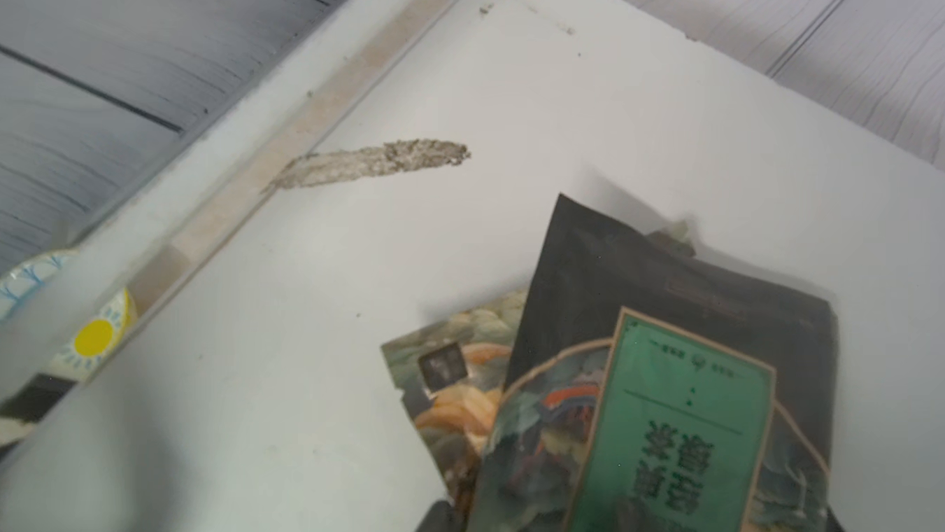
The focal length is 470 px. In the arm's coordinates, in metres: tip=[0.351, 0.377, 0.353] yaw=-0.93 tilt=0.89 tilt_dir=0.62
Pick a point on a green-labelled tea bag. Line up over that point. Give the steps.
Green-labelled tea bag: pixel (671, 434)
Going straight down, the gripper lands at: (543, 511)
Error right in the image: about 0.025 m
Error up in the image: about 0.014 m
Image right, in the arm's axes = (cos(yaw), sin(yaw)) = (cos(-0.93), sin(-0.93)) = (0.598, -0.802)
Image up, in the arm's axes = (-sin(yaw), cos(yaw)) = (0.802, 0.598)
Move = error right * image right + error up * image up = 0.025 * (0.598, -0.802) + 0.014 * (0.802, 0.598) = (0.026, -0.012) m
Goal = tip + move = (0.351, 0.377) + (0.026, -0.012) = (0.377, 0.365) m
Length of the move = sqrt(0.026^2 + (-0.012)^2) = 0.029 m
Lined up to begin with (within 0.02 m)? 0.029 >= 0.02, so no
